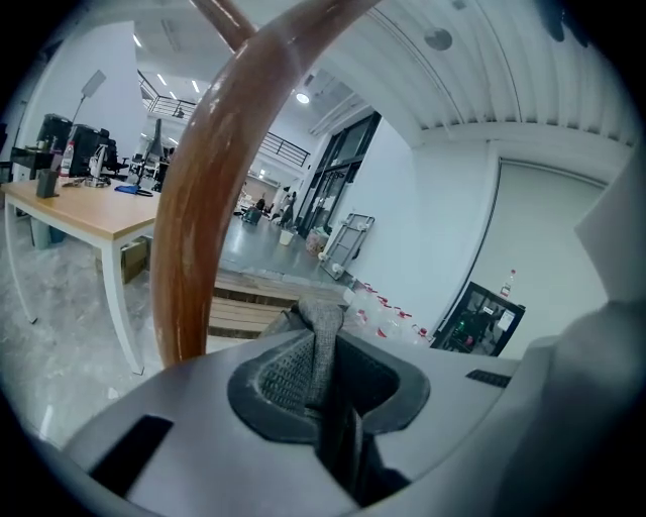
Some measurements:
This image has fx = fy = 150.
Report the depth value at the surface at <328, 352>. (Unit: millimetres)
The depth is 95 mm.
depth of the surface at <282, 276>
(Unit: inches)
66.2 in, roughly.
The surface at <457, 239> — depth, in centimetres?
Depth: 125.0 cm.
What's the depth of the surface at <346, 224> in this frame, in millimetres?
About 2622 mm.
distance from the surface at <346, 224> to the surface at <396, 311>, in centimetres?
Best guess: 165.5 cm.
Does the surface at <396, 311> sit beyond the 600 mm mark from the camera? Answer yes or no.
Yes.
